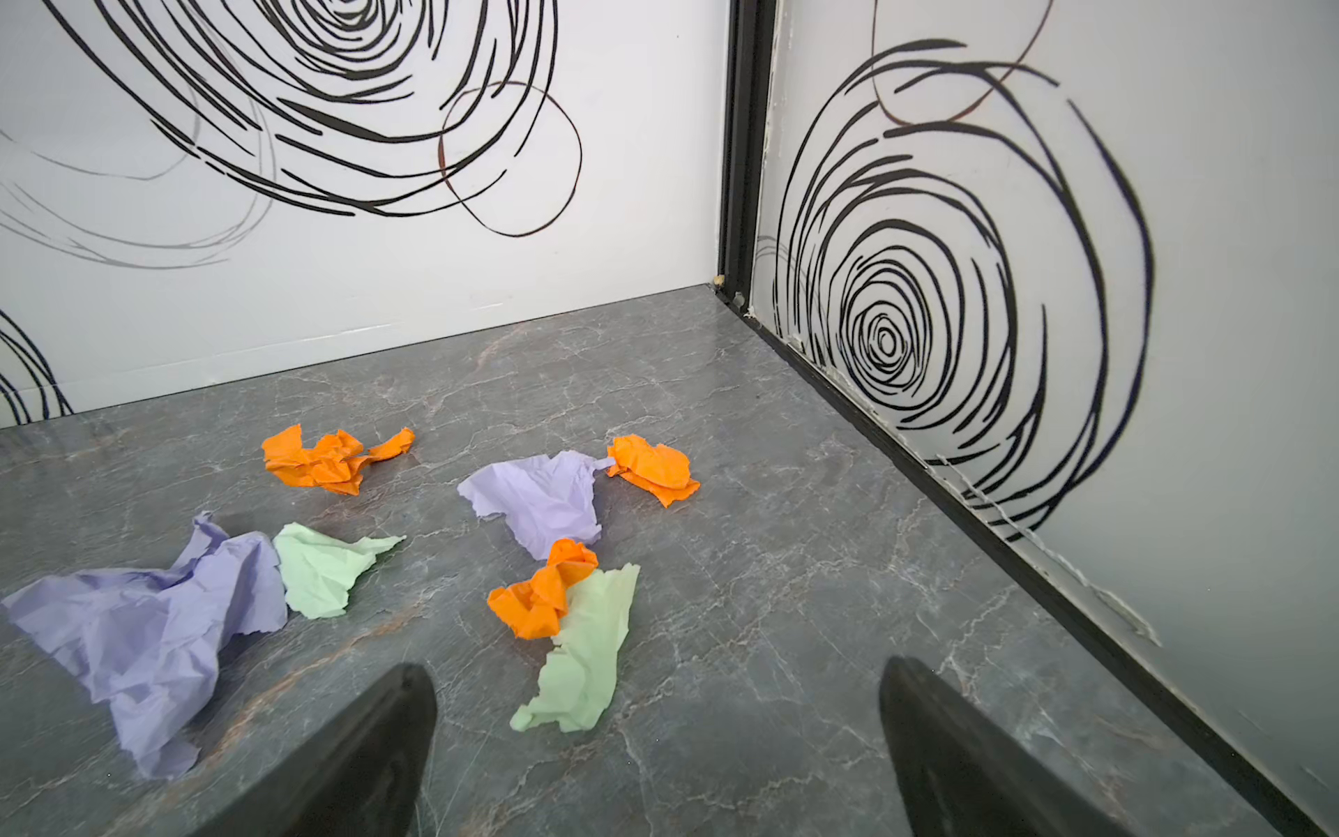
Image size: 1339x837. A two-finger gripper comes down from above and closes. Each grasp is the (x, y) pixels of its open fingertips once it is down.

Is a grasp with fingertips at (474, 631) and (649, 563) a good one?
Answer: Yes

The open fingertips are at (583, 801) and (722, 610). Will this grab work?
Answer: No

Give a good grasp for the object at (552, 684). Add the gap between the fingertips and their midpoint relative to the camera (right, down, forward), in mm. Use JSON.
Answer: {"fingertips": [[504, 666], [658, 594]], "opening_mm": 71, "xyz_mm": [-30, 87, 206]}

